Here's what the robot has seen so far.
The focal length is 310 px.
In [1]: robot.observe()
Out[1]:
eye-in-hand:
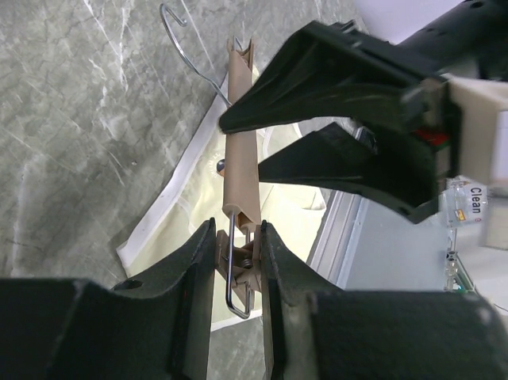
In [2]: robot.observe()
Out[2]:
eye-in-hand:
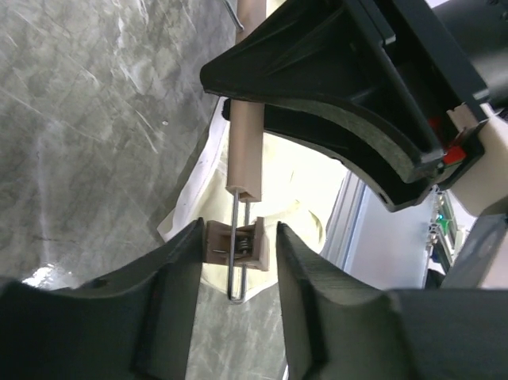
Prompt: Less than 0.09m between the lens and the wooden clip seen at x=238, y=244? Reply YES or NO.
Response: NO

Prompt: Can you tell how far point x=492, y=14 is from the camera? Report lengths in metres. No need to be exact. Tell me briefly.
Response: Somewhere near 0.12m.

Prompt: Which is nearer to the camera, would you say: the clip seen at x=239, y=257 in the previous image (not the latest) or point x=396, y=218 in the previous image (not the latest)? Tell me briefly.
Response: The clip seen at x=239, y=257 in the previous image (not the latest) is nearer the lens.

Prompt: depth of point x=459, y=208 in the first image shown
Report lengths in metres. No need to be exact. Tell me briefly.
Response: Close to 0.78m.

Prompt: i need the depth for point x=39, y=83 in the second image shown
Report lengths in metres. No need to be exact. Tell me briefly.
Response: I'd say 0.16m.

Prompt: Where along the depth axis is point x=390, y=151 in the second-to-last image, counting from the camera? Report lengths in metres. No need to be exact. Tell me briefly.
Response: Roughly 0.19m from the viewpoint.

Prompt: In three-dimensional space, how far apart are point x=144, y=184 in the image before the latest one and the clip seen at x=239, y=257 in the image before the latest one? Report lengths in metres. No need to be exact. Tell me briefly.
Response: It comes to 0.16m.

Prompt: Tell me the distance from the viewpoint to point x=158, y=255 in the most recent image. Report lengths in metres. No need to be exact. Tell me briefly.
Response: The camera is 0.10m from point x=158, y=255 in the most recent image.

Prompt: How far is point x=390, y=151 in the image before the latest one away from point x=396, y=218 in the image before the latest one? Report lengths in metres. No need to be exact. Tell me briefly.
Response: Close to 0.50m.

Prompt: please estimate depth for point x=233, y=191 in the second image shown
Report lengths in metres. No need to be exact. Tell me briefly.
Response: About 0.15m from the camera.

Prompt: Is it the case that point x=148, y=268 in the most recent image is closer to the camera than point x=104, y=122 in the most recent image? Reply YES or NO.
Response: YES

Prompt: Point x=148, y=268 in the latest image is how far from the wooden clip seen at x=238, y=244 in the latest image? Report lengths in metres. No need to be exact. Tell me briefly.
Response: Roughly 0.07m in a straight line.

